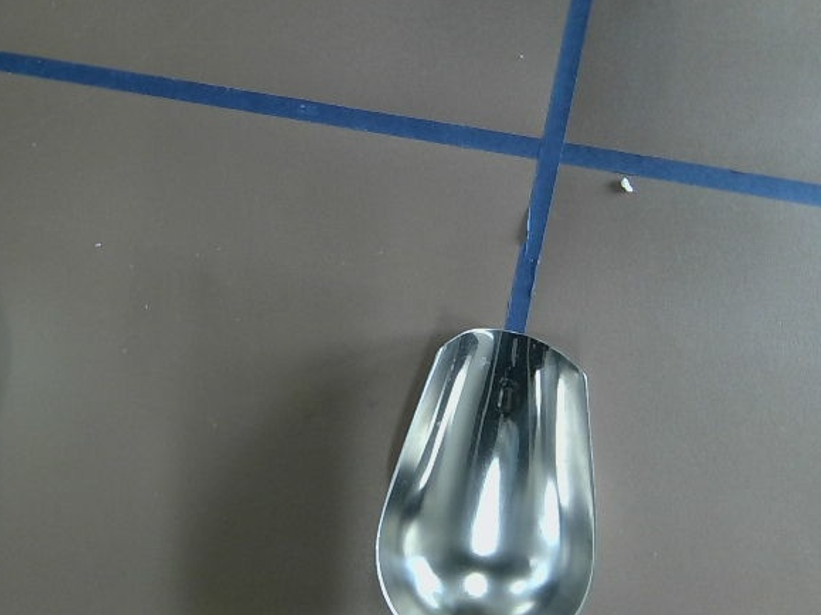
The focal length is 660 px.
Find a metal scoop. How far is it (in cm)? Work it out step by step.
Position in the image: (485, 539)
Edge pixels: (386, 500), (593, 500)
Apparent size = 593 - 386 = 207 px
Physical size: about 9.6 cm
Depth = focal length * physical size / apparent size = 660 * 9.6 / 207 = 30.6 cm
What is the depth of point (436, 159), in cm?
32.1
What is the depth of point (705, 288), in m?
0.32
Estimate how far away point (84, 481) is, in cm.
34.4
